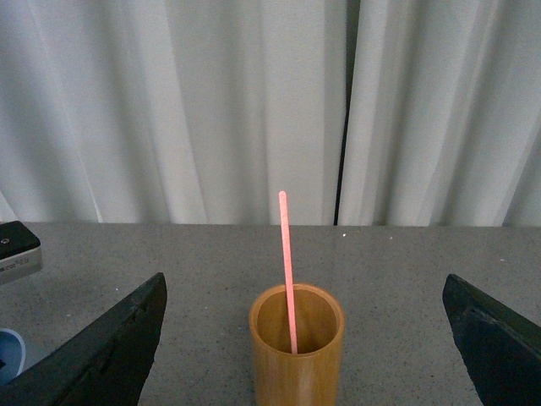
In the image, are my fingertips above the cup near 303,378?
yes

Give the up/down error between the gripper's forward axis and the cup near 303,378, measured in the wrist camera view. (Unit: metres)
down by 0.178 meters

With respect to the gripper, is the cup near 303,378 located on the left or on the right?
right

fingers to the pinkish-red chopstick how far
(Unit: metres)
around 0.204 meters

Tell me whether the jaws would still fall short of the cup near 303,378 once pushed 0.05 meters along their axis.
yes

